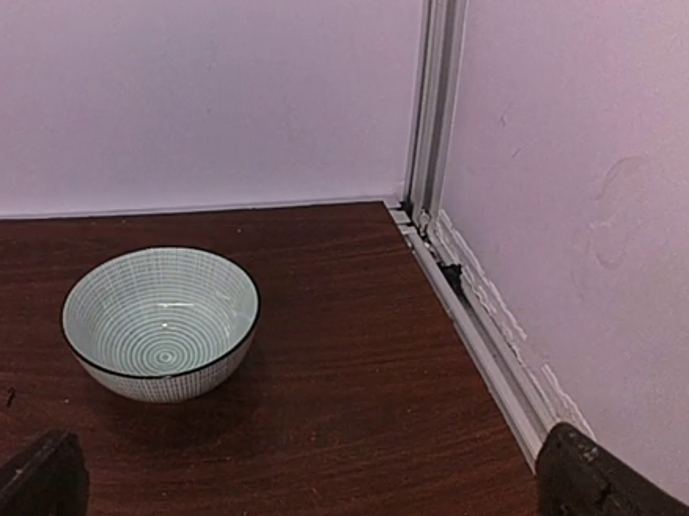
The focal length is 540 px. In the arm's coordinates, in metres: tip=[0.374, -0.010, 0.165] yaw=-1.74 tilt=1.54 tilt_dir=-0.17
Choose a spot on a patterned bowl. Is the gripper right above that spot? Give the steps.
Patterned bowl: pixel (158, 321)
Spot straight below the gripper: below the picture
Offset right in the picture ≈ -0.089 m
Offset up in the picture ≈ 0.185 m
Picture right, in the arm's axes = (cos(yaw), sin(yaw)) = (cos(-1.74), sin(-1.74)) = (-0.168, -0.986)
Picture up, in the arm's axes = (-sin(yaw), cos(yaw)) = (0.986, -0.168)
Move = offset right × picture right + offset up × picture up = -0.089 × (-0.168, -0.986) + 0.185 × (0.986, -0.168) = (0.197, 0.057) m
Target = tip + move = (0.374, -0.010) + (0.197, 0.057) = (0.571, 0.047) m
Length of the move = √(0.197² + 0.057²) = 0.205 m
Lined up (within 0.02 m)? 0.205 ≥ 0.02, so no
